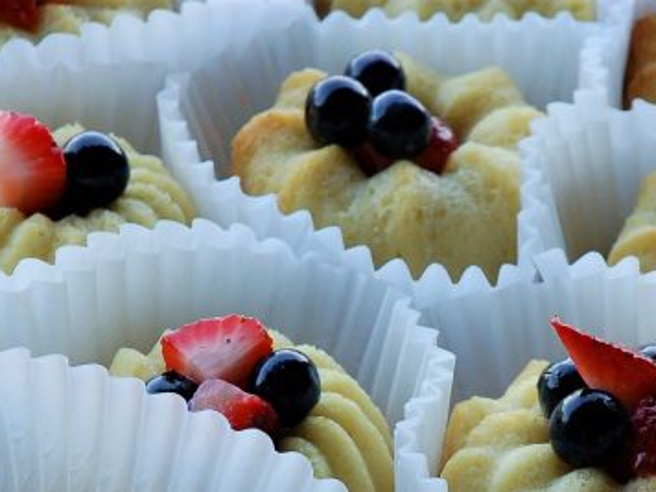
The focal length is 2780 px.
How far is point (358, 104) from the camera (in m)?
0.498
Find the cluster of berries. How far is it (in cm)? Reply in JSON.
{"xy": [621, 406], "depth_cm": 42.2}
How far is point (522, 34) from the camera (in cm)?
54.7
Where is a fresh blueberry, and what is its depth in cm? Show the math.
Pixel: (94, 172)
Opposite edges: (85, 214), (100, 133)
Size in pixels = √((100 − 85)² + (214 − 133)²) = 82 px
Physical size ≈ 1.4 cm
Distance from the camera = focal length × physical size / size in pixels = 2780 × 1.4 / 82 = 47.5 cm
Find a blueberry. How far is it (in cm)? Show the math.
Pixel: (588, 428)
Opposite edges: (550, 439), (627, 417)
Size in pixels = √((627 − 550)² + (439 − 417)²) = 80 px
Physical size ≈ 1.2 cm
Distance from the camera = focal length × physical size / size in pixels = 2780 × 1.2 / 80 = 41.7 cm
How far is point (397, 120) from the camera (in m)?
0.495
